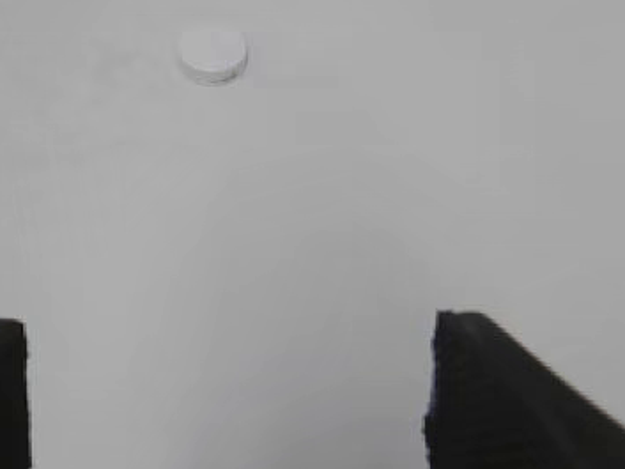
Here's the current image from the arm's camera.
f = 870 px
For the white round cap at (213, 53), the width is 38 mm.
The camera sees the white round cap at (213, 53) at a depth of 485 mm.
